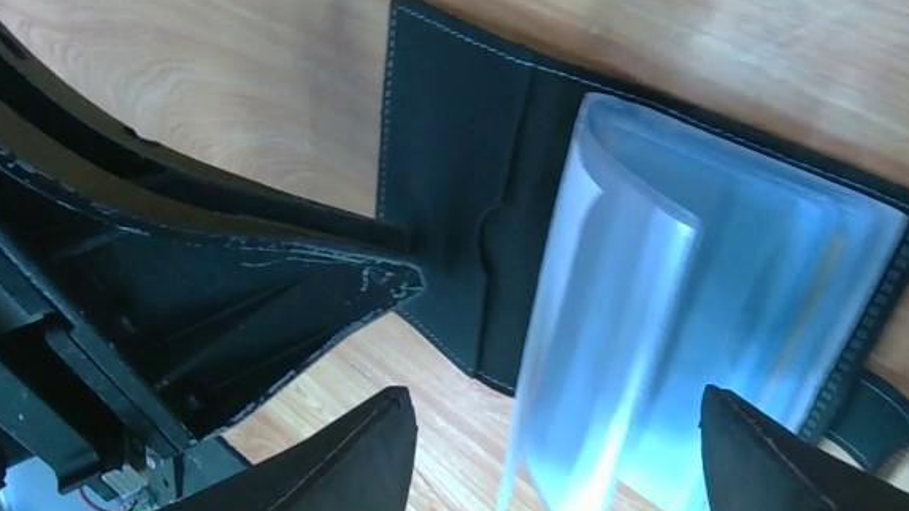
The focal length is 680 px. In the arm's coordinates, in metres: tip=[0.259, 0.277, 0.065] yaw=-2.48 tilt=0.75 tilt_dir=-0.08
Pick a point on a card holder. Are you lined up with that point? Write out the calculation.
Card holder: pixel (486, 97)
Going straight down, the gripper lands at: (590, 360)
Gap right in the image: about -0.046 m
Gap up in the image: about 0.058 m
Image right, in the arm's axes = (cos(yaw), sin(yaw)) = (cos(-2.48), sin(-2.48)) = (-0.789, -0.614)
Image up, in the arm's axes = (-sin(yaw), cos(yaw)) = (0.614, -0.789)
Move = gap right * image right + gap up * image up = -0.046 * (-0.789, -0.614) + 0.058 * (0.614, -0.789) = (0.072, -0.018) m
Target = tip + move = (0.259, 0.277) + (0.072, -0.018) = (0.331, 0.259) m
Distance to move = sqrt(0.072^2 + (-0.018)^2) = 0.074 m
Lined up (within 0.02 m)? 0.074 >= 0.02, so no
